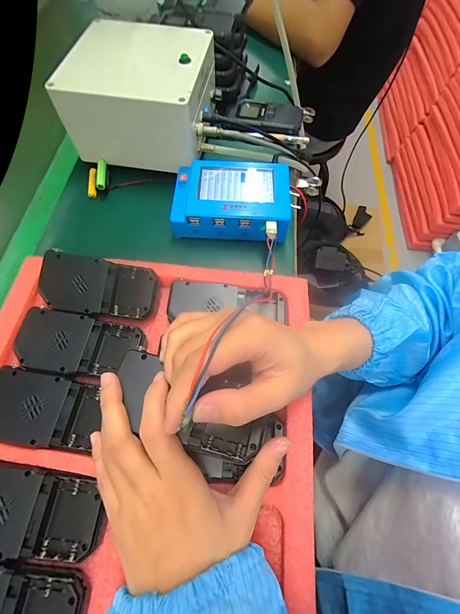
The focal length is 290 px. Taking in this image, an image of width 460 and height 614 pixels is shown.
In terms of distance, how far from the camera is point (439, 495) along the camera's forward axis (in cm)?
22.6

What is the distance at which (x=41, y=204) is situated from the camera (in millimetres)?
384

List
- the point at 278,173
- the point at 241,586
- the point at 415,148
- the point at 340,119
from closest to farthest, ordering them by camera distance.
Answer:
the point at 241,586 → the point at 278,173 → the point at 340,119 → the point at 415,148

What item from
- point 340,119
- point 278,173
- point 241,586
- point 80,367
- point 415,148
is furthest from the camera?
point 415,148

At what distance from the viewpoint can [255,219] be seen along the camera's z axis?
0.333 meters

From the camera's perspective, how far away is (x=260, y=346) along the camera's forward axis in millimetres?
184

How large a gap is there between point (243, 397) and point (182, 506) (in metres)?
0.082

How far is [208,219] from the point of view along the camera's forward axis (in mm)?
338

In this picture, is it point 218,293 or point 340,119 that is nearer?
point 218,293

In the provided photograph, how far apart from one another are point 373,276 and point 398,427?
59.5 centimetres

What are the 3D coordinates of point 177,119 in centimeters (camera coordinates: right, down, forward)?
(-5.9, -21.0, 33.1)

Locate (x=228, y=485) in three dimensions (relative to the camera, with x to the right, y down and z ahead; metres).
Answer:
(-0.001, 0.139, 0.230)

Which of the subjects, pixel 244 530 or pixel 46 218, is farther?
pixel 46 218

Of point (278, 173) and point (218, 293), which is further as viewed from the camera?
point (278, 173)

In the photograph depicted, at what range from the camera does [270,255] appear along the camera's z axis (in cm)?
31.4

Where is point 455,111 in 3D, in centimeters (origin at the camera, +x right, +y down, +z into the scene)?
(83.3, -72.0, 108.7)

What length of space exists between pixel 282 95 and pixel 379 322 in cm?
39.6

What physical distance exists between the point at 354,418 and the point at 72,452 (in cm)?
25.2

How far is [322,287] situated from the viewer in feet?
2.483

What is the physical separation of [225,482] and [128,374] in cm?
11.3

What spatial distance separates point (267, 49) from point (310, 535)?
73.4 cm

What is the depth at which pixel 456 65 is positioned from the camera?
1101mm

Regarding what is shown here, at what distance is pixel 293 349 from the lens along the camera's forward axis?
20.2 cm
